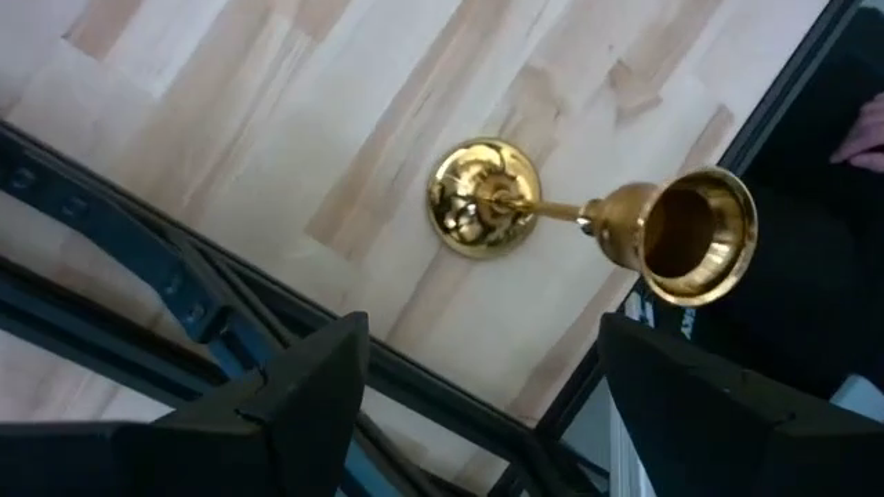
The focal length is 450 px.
Distance the end effector must still advance to draw level with the toppled brass holder near 594,220 in m?
Answer: 0.028 m
how much do we translate the arm in the plane normal to the approach direction to target the toppled brass holder near 594,220
(in m)
Answer: Right by 0.033 m, then up by 0.020 m
